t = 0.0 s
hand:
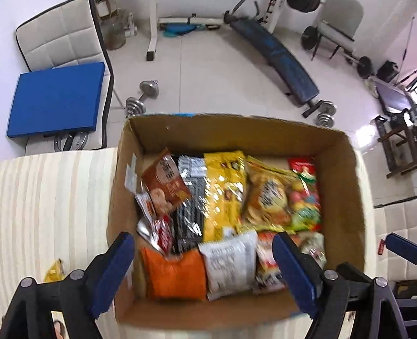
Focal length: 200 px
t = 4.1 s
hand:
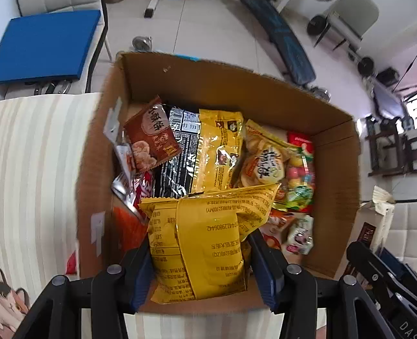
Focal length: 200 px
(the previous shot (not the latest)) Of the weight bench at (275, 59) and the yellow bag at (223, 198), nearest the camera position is the yellow bag.
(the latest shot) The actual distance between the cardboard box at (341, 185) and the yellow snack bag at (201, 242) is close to 27.2 cm.
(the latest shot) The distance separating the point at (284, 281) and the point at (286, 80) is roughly 150.0 cm.
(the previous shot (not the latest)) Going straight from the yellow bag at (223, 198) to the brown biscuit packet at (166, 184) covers 8.2 cm.
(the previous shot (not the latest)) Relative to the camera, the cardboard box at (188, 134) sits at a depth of 27.0 cm.
